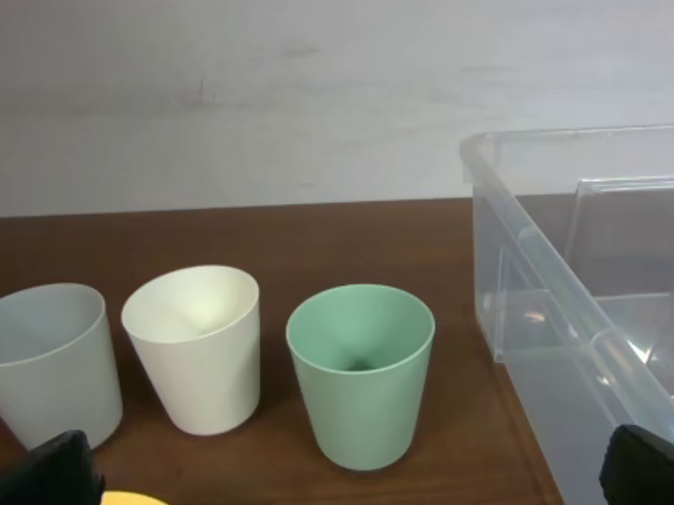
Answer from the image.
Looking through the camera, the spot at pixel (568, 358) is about two hundred eighteen millimetres away.
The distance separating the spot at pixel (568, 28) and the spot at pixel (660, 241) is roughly two hundred seventy-one millimetres.
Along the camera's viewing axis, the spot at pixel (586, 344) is one hundred eighty-four millimetres out.
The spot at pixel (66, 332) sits three hundred thirty-eight millimetres from the camera.
